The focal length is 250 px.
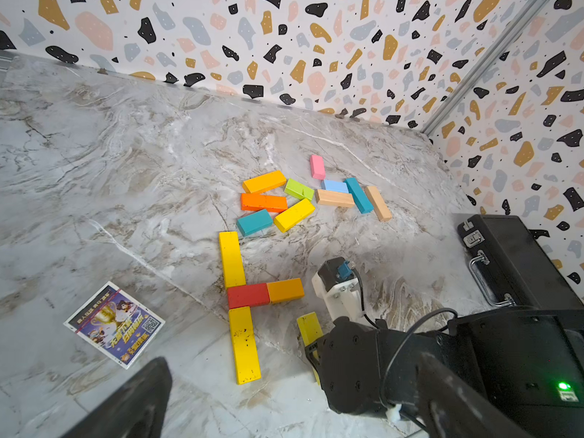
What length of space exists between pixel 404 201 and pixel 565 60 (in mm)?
489

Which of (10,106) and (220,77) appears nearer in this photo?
(10,106)

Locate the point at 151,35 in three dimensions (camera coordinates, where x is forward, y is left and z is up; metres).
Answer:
(0.526, 0.290, 0.355)

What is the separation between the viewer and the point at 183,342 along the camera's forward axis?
1.049 feet

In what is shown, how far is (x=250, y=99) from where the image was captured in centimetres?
66.8

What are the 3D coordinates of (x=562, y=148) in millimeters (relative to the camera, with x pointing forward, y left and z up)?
(617, -666, 162)

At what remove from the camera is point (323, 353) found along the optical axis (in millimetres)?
199

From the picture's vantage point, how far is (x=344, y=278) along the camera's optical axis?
11.31 inches

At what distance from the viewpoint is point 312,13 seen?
567 millimetres

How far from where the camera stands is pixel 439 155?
0.84 meters

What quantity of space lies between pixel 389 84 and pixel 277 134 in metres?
0.39

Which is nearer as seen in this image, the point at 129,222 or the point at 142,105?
the point at 129,222

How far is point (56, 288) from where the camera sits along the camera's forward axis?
306 mm

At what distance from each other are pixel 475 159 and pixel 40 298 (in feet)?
3.42

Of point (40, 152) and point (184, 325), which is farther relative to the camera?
point (40, 152)

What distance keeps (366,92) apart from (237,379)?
2.476ft

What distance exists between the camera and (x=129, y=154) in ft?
1.45

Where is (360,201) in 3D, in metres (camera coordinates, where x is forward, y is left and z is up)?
(0.560, -0.153, 0.036)

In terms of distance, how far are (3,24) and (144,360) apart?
619mm

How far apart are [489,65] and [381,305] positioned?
2.527 feet

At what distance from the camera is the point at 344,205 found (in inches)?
21.67

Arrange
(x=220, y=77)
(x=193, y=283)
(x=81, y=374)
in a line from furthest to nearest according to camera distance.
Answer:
(x=220, y=77), (x=193, y=283), (x=81, y=374)

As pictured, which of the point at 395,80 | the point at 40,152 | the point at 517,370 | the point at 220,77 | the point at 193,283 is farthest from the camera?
the point at 395,80
